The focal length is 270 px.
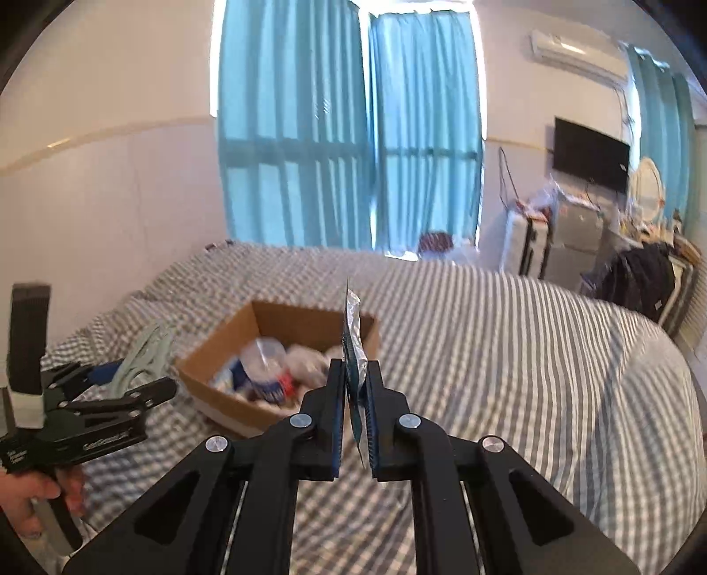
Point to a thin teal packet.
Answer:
(352,327)

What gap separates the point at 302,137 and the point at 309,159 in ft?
0.44

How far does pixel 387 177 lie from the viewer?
2.14m

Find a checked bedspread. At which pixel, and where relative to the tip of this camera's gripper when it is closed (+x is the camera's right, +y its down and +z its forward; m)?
[507,354], offset (0.241, 0.053, 0.243)

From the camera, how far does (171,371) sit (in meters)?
0.40

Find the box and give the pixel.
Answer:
(230, 349)

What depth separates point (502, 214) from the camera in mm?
1828

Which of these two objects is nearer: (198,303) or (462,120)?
(198,303)

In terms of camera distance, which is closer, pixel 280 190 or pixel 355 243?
pixel 280 190

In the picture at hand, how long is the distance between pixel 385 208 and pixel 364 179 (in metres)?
0.34

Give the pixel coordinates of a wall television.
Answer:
[592, 152]

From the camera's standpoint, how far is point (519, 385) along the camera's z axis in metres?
0.32

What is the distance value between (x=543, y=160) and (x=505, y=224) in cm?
62.5

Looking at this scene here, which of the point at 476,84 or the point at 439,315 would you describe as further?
the point at 476,84

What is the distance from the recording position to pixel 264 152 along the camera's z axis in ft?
3.45

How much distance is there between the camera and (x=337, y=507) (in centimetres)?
22.9

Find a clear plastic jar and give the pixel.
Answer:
[264,354]

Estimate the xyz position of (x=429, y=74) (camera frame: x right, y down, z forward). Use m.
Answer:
(0.624, -1.814, 1.604)

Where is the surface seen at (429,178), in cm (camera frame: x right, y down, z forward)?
(63.4, -98.7, 206.0)

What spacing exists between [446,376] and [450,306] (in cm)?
18.7

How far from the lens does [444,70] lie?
153.6 cm

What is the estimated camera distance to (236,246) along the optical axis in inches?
34.09
